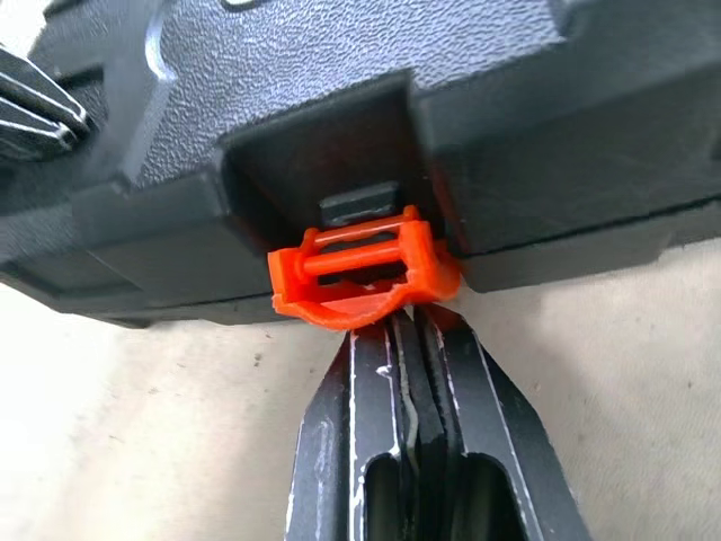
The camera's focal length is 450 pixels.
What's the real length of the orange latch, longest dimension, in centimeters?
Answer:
The longest measurement of the orange latch is around 3.1 centimeters.
